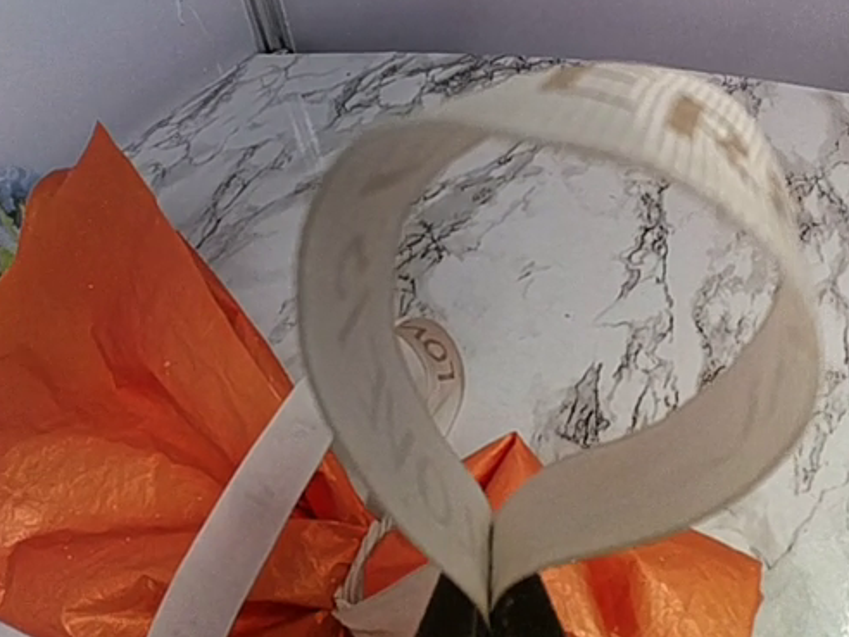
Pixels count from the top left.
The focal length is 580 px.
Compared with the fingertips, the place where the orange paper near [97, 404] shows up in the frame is higher.
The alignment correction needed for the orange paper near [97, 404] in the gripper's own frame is 0.170 m left and 0.064 m down.
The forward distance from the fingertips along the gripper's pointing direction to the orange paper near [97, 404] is 0.098 m.
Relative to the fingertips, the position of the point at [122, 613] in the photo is lower.
